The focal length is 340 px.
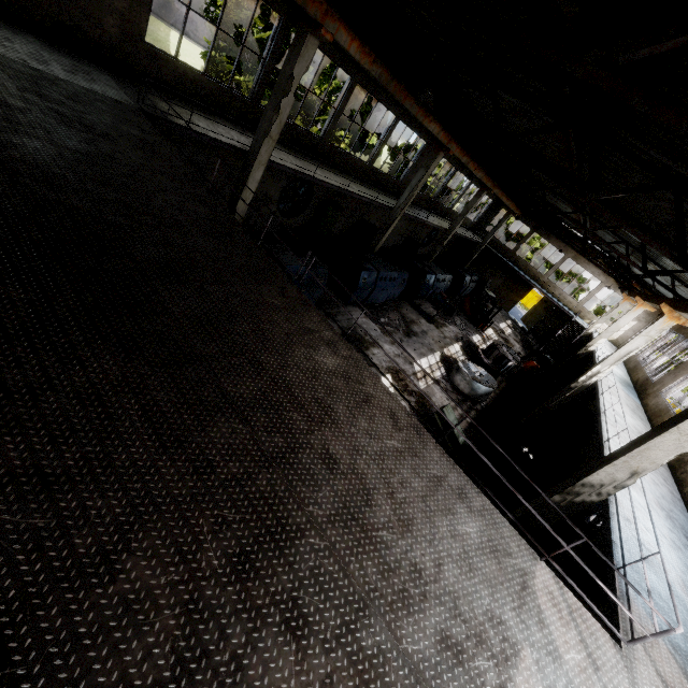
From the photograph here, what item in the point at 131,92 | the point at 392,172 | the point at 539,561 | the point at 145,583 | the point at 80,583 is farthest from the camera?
the point at 392,172

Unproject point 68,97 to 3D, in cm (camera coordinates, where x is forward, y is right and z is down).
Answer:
(655, -525, -470)

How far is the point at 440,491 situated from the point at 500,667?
160 cm

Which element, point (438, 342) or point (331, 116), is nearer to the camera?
point (331, 116)

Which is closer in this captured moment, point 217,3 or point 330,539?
point 330,539

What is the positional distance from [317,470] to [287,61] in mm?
10993

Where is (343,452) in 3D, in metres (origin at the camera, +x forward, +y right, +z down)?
(3.85, -0.01, 1.21)

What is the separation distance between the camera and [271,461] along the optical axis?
3.26 meters

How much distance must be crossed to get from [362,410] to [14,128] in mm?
6302

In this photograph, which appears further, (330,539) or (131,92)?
(131,92)

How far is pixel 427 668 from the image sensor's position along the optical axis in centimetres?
269

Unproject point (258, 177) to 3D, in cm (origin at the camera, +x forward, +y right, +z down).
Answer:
(1127, -280, -544)

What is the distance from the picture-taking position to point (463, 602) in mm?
3297

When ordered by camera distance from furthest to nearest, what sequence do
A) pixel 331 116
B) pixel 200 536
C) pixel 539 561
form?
1. pixel 331 116
2. pixel 539 561
3. pixel 200 536

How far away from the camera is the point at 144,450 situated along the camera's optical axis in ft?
8.87

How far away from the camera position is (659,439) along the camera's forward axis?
20.0ft

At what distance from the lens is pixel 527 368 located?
2023 centimetres

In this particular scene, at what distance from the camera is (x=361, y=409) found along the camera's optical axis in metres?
4.58

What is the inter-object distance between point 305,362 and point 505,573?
3385 millimetres

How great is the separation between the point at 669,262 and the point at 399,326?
1352cm

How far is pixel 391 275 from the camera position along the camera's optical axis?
18125 mm

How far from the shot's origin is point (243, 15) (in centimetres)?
1596

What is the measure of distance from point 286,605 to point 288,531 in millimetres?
509
